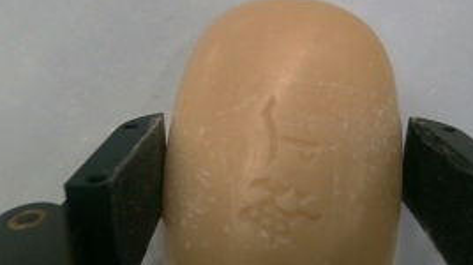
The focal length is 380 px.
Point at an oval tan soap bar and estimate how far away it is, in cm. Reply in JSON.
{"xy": [283, 165], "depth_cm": 8.0}
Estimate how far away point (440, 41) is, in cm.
11.8
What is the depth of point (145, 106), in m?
0.116
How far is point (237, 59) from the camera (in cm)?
8.9
